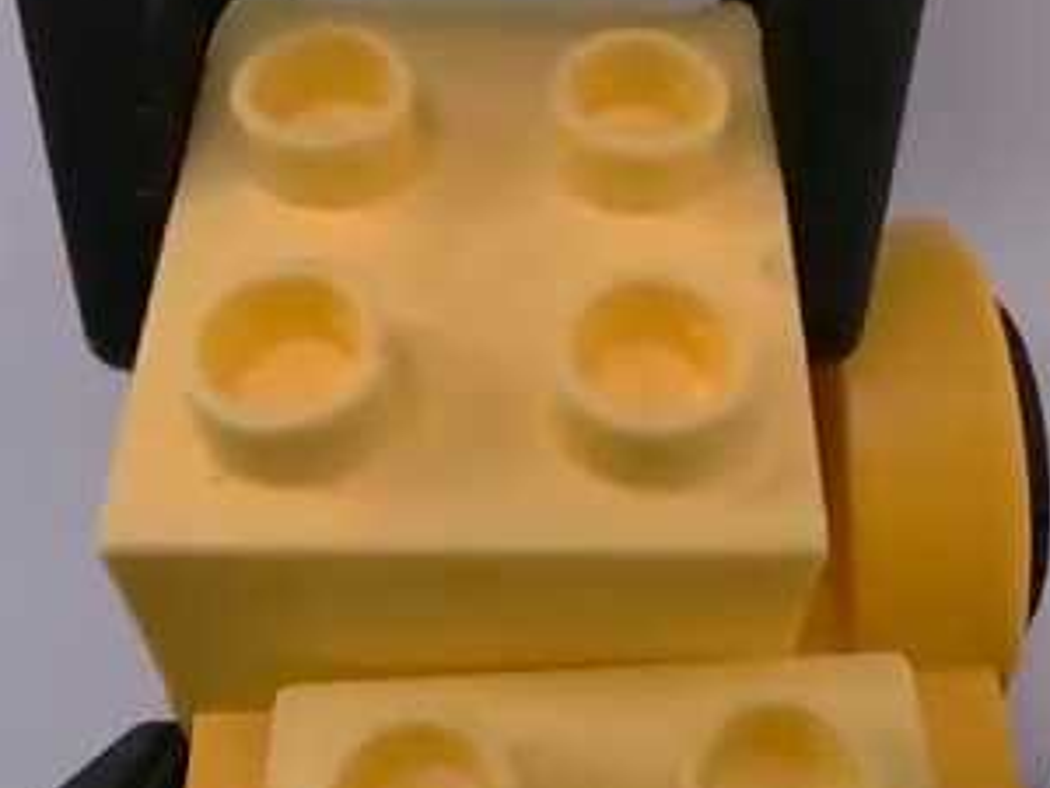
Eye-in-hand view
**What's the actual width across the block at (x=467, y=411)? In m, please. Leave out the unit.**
0.033

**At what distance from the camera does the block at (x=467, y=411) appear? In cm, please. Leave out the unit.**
6.5

